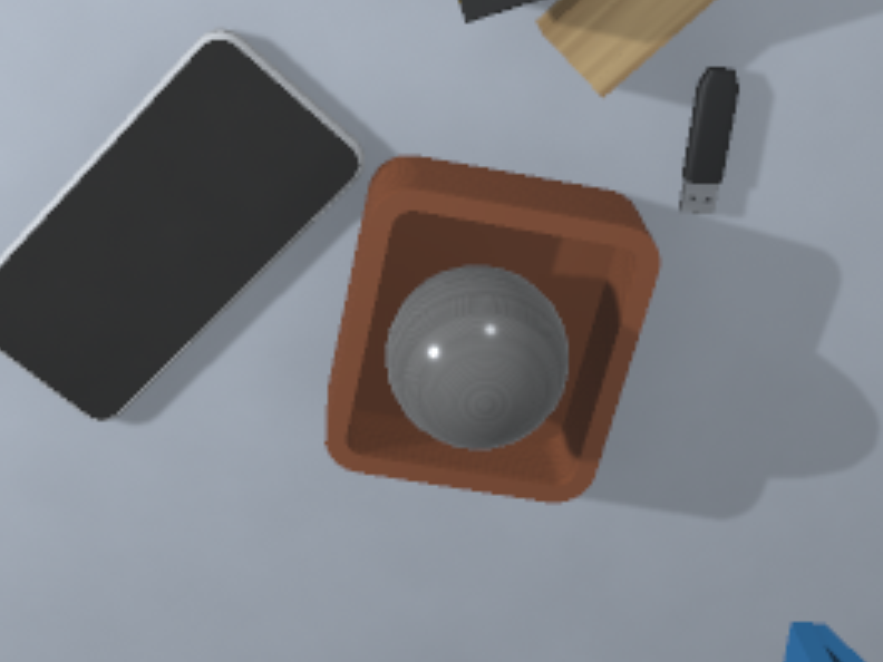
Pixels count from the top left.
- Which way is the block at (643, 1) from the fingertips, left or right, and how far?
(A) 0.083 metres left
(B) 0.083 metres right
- B
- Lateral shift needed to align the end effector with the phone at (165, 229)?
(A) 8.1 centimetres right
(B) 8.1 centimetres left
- B
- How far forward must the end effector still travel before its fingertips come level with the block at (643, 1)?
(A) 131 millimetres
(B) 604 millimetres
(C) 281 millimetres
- C
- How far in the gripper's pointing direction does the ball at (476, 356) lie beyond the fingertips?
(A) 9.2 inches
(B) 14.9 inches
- A
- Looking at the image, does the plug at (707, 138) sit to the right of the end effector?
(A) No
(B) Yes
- B
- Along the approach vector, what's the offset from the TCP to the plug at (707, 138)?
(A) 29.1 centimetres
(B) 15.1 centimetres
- A
